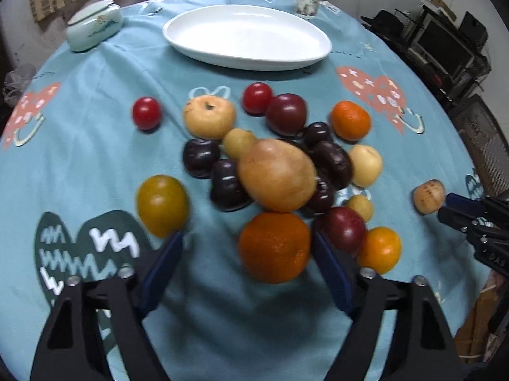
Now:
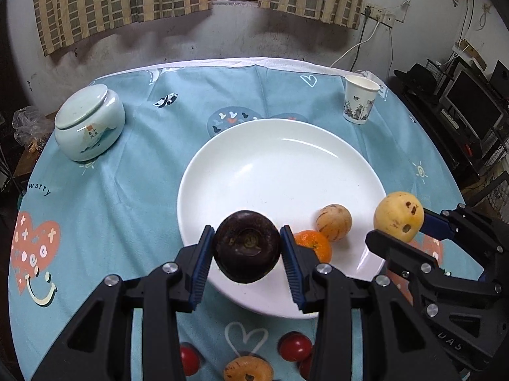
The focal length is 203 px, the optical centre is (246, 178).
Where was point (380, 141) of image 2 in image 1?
[328, 28]
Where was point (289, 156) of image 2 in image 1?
[247, 21]
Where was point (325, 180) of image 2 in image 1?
[276, 32]
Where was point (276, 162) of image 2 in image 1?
[237, 24]
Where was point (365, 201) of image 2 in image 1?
[310, 41]
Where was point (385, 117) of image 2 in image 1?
[335, 21]
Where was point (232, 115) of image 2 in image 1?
hidden
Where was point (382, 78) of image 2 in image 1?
hidden
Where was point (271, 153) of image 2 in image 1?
[233, 20]
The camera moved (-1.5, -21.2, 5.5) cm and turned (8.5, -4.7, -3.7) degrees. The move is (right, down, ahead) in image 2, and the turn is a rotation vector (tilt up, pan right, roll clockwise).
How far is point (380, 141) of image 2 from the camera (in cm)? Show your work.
In image 1: (328, 28)
Lens distortion: too large to triangulate
Depth ≈ 32.2 cm
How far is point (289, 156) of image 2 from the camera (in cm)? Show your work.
In image 1: (247, 21)
Lens distortion: too large to triangulate
Depth ≈ 27.7 cm
